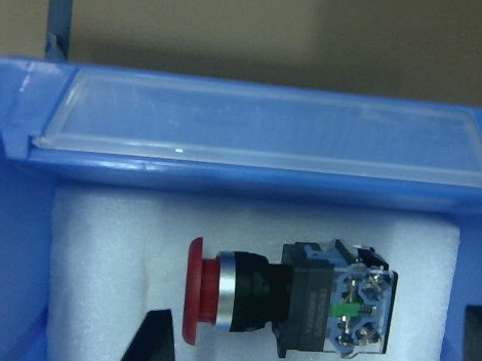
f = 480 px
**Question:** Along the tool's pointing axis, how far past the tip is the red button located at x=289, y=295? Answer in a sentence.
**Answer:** Moving straight along its axis, the tool tip reaches the level of the red button located at x=289, y=295 after 1.9 centimetres.

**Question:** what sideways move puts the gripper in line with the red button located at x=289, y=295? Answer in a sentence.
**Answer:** The side offset from the fingertips to the red button located at x=289, y=295 works out to 0.8 centimetres to the left.

